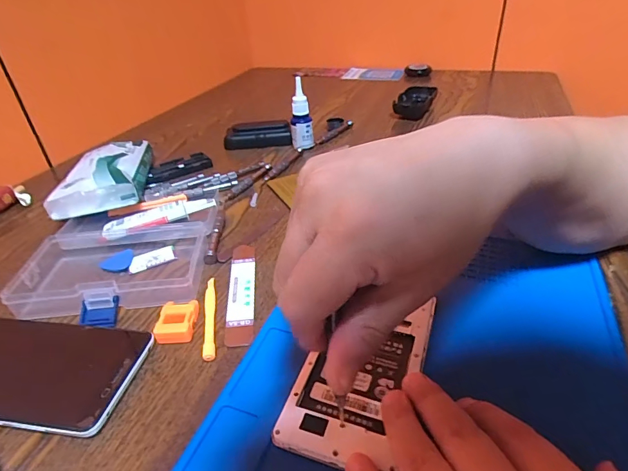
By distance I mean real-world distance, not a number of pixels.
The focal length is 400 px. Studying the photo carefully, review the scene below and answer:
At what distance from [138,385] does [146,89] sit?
1.01 metres

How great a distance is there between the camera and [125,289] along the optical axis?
12.30 inches

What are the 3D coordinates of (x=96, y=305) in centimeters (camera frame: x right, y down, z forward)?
(-16.9, 5.4, 31.1)

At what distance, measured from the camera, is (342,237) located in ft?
0.50

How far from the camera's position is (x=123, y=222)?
409 mm

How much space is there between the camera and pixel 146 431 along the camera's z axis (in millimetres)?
233

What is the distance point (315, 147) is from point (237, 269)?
0.913ft

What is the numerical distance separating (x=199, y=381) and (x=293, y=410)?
0.07 meters

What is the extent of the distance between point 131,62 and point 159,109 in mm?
219

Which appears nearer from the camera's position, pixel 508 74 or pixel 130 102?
pixel 508 74

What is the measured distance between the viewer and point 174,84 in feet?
3.48

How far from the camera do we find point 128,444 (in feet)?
0.74

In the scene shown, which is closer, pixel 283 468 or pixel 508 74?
pixel 283 468

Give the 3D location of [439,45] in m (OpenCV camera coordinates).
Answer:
(0.327, -0.494, 1.038)

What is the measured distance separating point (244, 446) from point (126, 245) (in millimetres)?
248

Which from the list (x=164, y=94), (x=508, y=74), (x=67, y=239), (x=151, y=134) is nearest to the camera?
(x=67, y=239)

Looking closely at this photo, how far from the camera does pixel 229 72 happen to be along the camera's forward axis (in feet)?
3.40

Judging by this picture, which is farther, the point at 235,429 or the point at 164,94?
the point at 164,94

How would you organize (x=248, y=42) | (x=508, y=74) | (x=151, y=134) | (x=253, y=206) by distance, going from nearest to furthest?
(x=253, y=206) → (x=151, y=134) → (x=508, y=74) → (x=248, y=42)

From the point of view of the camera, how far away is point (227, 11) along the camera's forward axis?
762 mm

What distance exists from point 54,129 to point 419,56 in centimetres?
102.2

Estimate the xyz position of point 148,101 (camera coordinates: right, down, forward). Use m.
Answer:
(-0.473, -0.383, 1.145)

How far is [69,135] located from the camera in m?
1.15
